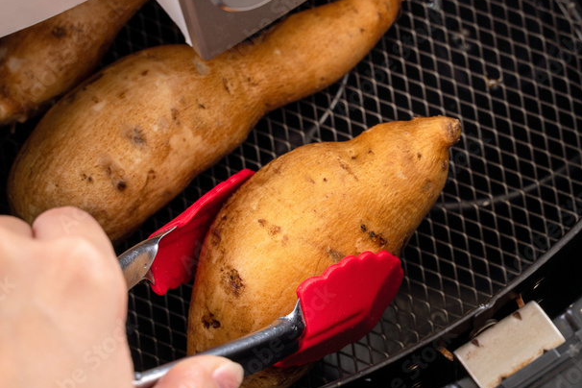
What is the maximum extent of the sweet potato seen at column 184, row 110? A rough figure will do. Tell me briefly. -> 181 mm or so.
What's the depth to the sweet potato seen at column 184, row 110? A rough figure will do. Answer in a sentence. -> The camera is 462 mm from the sweet potato seen at column 184, row 110.
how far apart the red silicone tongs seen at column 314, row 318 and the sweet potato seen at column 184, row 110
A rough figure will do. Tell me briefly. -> Just about 113 mm.
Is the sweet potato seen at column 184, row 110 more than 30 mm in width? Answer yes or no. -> Yes.
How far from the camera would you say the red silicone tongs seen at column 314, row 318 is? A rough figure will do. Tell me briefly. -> Maybe 405 mm.
